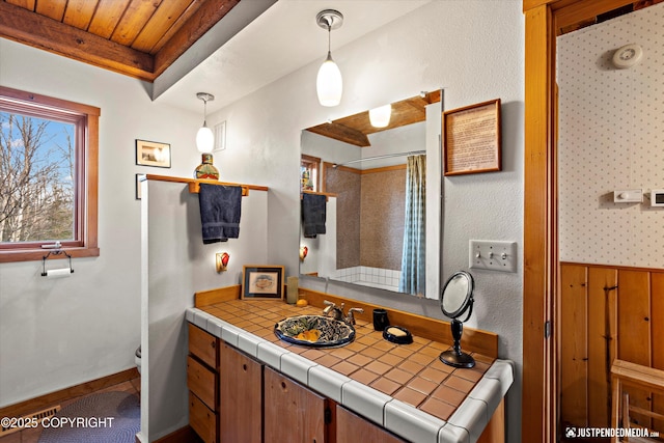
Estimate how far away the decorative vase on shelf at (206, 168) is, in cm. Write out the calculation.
Opposite edges: (206, 153), (206, 179)
Real size ≈ 17.8 cm
Apparent size = 179 - 153 = 26 px
Focal length ≈ 310 px
Depth = focal length × real size / apparent size = 310 × 17.8 / 26 = 212.2 cm
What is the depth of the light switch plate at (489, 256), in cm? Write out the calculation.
Opposite edges: (469, 255), (517, 257)
Real size ≈ 19.1 cm
Apparent size = √((517 - 469)² + (257 - 255)²) = 48 px
Depth = focal length × real size / apparent size = 310 × 19.1 / 48 = 123.4 cm
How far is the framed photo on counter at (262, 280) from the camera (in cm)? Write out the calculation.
Opposite edges: (241, 281), (283, 281)
Real size ≈ 28.0 cm
Apparent size = 283 - 241 = 42 px
Depth = focal length × real size / apparent size = 310 × 28.0 / 42 = 206.7 cm
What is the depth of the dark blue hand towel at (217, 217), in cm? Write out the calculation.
Opposite edges: (220, 184), (220, 242)
Real size ≈ 35.0 cm
Apparent size = 242 - 184 = 58 px
Depth = focal length × real size / apparent size = 310 × 35.0 / 58 = 187.1 cm
